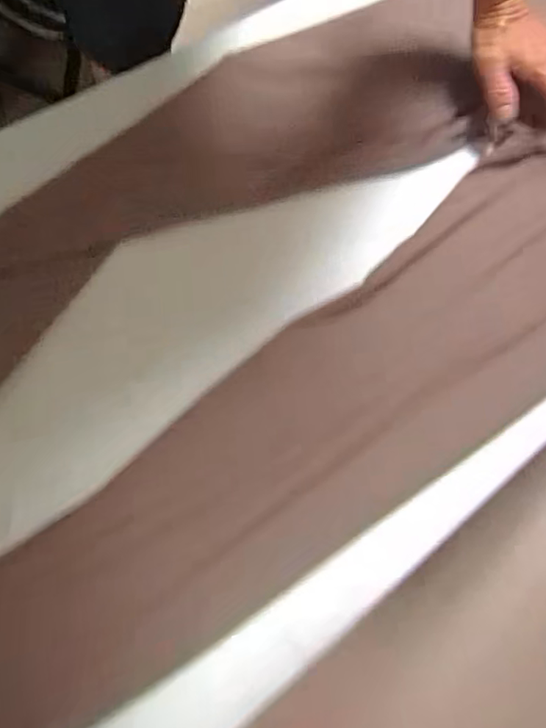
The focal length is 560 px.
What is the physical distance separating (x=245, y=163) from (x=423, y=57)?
0.779 feet

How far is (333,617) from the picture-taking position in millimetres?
426

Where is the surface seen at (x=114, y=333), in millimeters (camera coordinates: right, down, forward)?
(-129, -40, 517)

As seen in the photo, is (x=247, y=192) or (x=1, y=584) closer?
(x=1, y=584)

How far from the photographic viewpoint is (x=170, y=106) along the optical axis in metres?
0.513

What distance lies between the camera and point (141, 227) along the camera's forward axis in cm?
49.1

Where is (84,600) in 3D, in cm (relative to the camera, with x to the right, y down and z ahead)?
(-11.2, 13.5, 44.3)

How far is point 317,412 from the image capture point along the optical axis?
0.444 metres

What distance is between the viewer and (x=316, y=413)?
0.444 meters

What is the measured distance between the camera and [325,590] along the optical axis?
0.428m

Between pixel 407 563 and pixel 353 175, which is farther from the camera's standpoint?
pixel 353 175

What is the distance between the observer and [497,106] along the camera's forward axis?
1.402 feet

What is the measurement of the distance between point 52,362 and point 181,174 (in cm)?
18.5

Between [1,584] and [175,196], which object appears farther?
[175,196]

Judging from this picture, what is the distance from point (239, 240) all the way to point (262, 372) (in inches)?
6.64

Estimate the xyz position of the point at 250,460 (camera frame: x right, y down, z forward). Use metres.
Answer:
(-0.011, 0.057, 0.446)

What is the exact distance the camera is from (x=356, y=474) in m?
0.434

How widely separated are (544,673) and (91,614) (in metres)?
0.693

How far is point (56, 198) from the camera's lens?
485mm

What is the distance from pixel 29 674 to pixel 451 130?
0.493 meters

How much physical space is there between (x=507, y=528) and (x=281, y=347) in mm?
625
